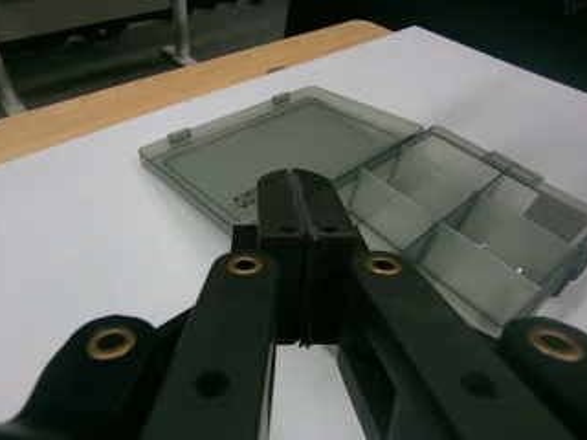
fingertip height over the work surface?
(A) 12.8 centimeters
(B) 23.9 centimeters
A
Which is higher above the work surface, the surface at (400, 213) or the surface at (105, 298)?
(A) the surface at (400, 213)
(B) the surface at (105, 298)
A
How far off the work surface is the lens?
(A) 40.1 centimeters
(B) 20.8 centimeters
B
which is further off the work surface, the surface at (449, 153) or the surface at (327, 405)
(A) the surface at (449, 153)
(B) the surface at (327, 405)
A
